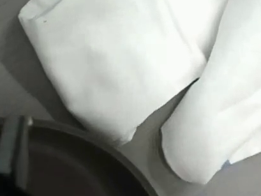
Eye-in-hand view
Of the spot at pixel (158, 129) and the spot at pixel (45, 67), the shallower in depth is the spot at pixel (45, 67).
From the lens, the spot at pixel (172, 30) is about 45 cm away.
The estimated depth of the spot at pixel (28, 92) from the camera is 43 cm.
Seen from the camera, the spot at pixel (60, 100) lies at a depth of 44 cm.
